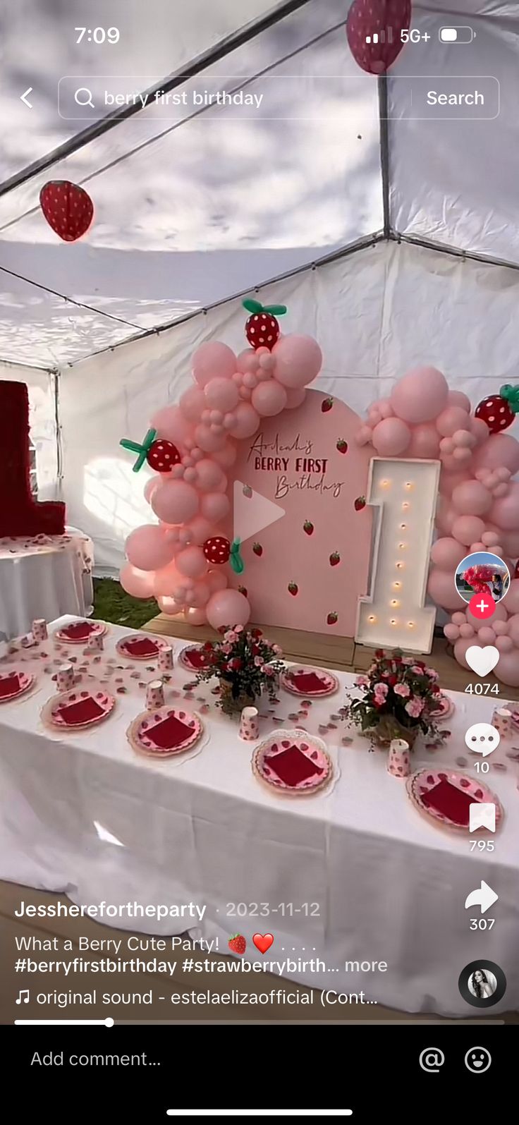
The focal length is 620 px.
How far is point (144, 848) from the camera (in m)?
1.996
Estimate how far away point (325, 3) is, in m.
1.961
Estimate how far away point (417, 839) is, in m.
1.670
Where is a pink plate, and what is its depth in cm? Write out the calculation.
Location: (450, 797)
Endpoints: (405, 783), (502, 810)
Span in the image = √((502 − 405)² + (810 − 783)²) = 101 px
Real span ≈ 28.9 cm
Distance = focal length × real span / span in the image = 620 × 28.9 / 101 = 177.4 cm
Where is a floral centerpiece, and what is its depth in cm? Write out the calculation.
Location: (395, 700)
Endpoints: (371, 748), (415, 659)
Span in the image = √((415 − 371)² + (748 − 659)²) = 99 px
Real span ≈ 31.3 cm
Distance = focal length × real span / span in the image = 620 × 31.3 / 99 = 196.0 cm
